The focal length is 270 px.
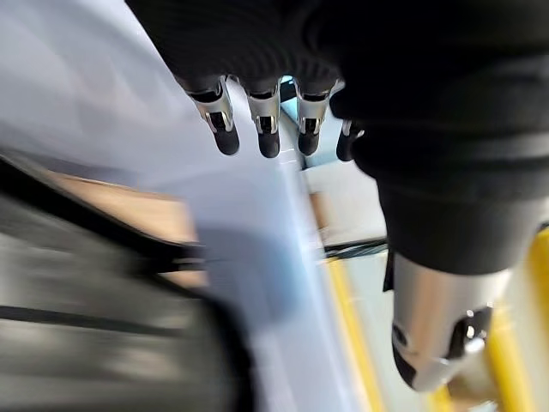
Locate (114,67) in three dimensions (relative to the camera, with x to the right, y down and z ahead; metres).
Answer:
(-0.116, -0.109, 0.190)

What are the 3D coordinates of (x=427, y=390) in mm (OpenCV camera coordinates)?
(40, 46, 74)

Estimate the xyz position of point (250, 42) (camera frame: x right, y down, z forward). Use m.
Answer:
(-0.007, -0.044, 0.065)

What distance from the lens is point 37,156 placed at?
164 mm

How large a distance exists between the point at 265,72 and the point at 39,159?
0.553ft

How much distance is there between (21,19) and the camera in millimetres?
148

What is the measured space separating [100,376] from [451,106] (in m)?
0.173

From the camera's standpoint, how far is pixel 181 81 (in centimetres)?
9.4

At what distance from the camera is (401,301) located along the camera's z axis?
0.068 metres

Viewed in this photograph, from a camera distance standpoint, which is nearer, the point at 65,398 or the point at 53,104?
the point at 65,398

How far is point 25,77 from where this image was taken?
0.162m

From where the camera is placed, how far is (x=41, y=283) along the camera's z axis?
0.317 ft

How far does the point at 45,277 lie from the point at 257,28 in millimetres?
110

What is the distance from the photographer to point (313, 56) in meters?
0.063

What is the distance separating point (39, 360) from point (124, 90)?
5.96 inches

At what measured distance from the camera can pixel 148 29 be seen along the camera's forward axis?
70mm

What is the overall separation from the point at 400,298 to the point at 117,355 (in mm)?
146

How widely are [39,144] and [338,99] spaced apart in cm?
18.5

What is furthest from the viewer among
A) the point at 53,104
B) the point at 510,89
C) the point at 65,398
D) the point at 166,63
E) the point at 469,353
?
the point at 53,104

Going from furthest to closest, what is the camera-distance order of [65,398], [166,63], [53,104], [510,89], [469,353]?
[53,104], [65,398], [166,63], [469,353], [510,89]

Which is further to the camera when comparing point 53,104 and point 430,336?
point 53,104

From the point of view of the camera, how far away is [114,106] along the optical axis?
0.546 ft
